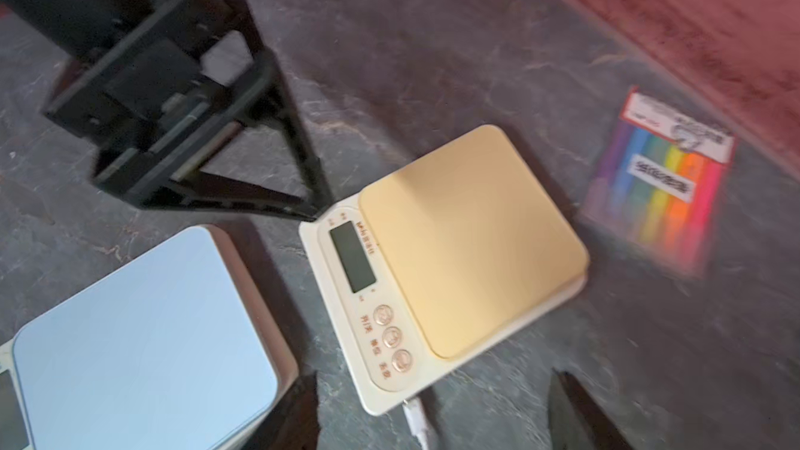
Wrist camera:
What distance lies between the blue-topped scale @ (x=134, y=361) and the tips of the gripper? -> approx. 9.4 in
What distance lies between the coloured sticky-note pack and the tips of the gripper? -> approx. 11.7 in
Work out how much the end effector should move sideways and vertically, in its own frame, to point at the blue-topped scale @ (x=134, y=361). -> left: 7.0 in; down: 4.6 in
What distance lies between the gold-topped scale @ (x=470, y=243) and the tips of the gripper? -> approx. 7.5 in
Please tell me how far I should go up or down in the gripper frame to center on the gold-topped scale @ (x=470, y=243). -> down: 3.1 in
